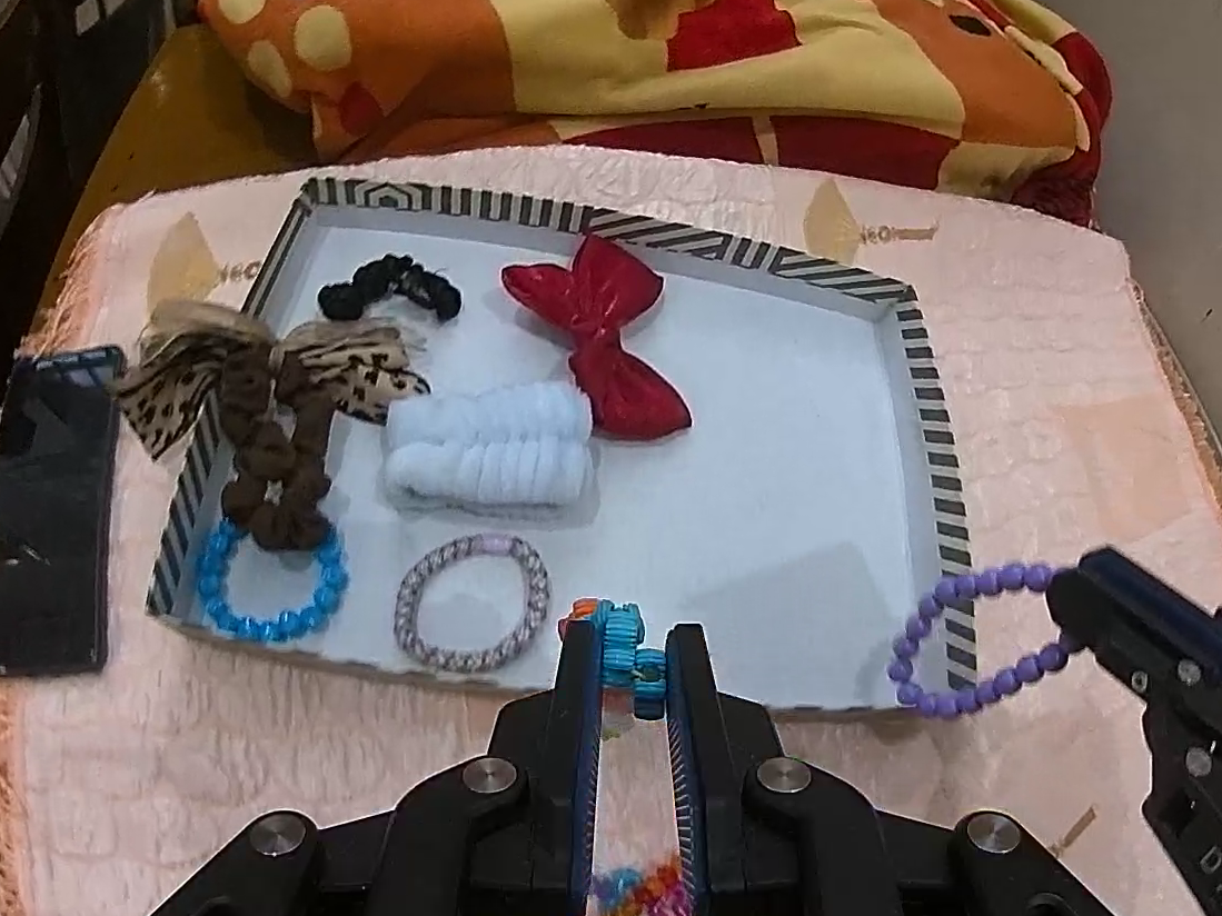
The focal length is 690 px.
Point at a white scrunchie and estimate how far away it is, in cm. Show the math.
Location: (488, 447)
Edge pixels: (382, 460), (590, 441)
Span in pixels = √((590 - 382)² + (460 - 441)²) = 209 px
True span ≈ 8.0 cm
Depth = focal length × true span / span in pixels = 690 × 8.0 / 209 = 26.4 cm
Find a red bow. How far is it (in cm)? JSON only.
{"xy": [605, 336], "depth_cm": 29.9}
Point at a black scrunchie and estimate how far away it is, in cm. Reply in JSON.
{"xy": [388, 288], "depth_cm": 28.7}
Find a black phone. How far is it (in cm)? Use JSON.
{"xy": [49, 514], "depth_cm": 22.4}
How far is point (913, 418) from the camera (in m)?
0.329
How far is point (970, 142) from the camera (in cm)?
37.7
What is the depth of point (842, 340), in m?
0.360
